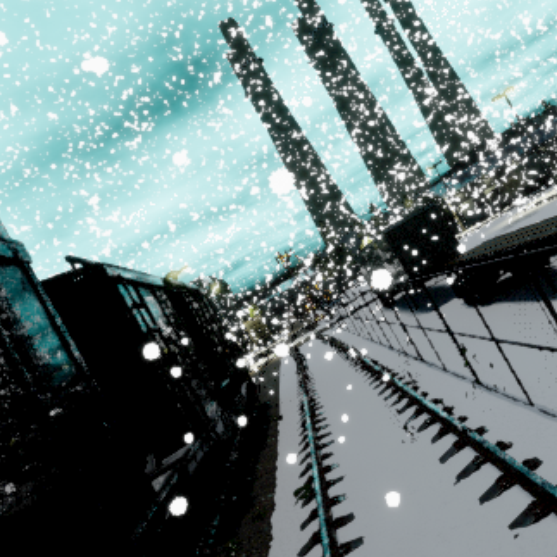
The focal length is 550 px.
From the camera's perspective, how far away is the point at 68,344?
6.86 metres

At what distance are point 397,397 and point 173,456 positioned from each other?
14.0ft

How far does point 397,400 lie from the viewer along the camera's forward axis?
1065 cm

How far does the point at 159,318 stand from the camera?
478 inches

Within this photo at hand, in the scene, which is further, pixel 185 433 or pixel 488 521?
pixel 185 433

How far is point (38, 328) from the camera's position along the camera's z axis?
21.3 feet

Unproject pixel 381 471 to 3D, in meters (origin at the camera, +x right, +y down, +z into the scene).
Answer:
(1.51, 2.70, 7.73)

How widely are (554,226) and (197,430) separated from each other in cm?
922

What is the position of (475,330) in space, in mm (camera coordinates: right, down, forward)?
(5450, 1410, 14518)

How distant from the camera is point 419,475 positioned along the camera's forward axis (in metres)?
6.89

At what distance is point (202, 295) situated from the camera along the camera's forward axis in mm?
20332

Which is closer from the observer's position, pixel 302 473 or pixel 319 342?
pixel 302 473

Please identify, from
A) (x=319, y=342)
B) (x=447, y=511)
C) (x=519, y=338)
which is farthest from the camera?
(x=319, y=342)

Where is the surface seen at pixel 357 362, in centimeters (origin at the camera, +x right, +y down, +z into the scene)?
(272, 274, 1796)

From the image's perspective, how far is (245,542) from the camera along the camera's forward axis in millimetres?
8518

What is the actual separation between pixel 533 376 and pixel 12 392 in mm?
6763

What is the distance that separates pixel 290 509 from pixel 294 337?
50.7 meters

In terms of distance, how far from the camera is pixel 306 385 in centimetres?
1934

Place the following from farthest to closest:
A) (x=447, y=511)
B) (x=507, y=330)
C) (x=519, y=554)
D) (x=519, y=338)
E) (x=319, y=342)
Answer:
(x=319, y=342)
(x=507, y=330)
(x=519, y=338)
(x=447, y=511)
(x=519, y=554)

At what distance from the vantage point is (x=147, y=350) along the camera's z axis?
4228 mm

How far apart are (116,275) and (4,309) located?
4495 mm

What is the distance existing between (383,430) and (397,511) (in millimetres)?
3232

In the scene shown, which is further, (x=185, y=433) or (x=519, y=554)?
(x=185, y=433)
